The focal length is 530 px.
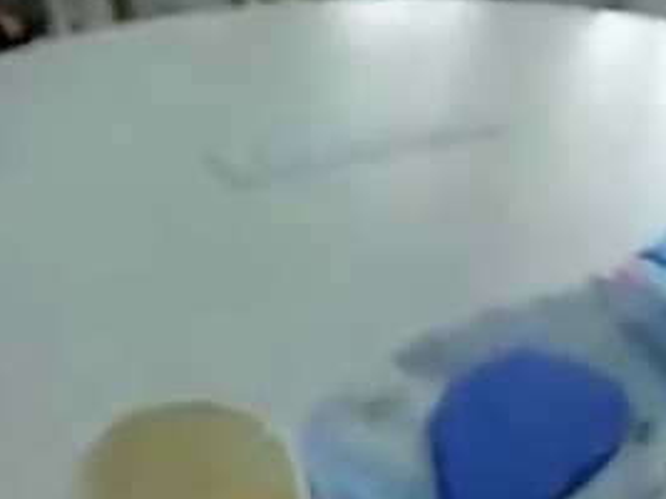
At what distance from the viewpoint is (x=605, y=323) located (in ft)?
0.825

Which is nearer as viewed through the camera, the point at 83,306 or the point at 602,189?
the point at 83,306

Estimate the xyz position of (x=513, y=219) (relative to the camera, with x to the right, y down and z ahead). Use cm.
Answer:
(12.5, -2.2, 35.2)

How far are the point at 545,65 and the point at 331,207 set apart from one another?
52.4 cm

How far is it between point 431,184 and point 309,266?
13.2cm

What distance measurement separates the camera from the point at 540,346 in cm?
23.9

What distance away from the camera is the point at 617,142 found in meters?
0.490

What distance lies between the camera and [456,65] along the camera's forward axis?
634 millimetres

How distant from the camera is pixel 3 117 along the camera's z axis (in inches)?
18.62

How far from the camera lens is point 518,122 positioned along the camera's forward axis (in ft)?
1.627

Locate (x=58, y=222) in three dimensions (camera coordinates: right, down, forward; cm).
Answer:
(-18.5, -2.1, 32.3)

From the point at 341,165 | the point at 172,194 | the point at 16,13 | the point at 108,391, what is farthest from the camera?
the point at 16,13

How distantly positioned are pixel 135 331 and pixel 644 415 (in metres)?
0.257

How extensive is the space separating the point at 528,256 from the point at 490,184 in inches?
3.48

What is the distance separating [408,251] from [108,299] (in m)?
0.176

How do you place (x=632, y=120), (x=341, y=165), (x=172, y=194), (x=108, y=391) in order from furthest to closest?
(x=632, y=120) → (x=341, y=165) → (x=172, y=194) → (x=108, y=391)

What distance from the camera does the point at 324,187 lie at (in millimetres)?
370

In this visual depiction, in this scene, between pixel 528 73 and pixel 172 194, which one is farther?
pixel 528 73

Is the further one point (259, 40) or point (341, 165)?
point (259, 40)

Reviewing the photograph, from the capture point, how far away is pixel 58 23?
6.758 ft

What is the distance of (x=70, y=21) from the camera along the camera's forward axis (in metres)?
2.121

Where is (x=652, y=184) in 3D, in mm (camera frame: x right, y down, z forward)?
(296, -64, 423)

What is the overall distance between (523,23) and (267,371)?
3.169ft
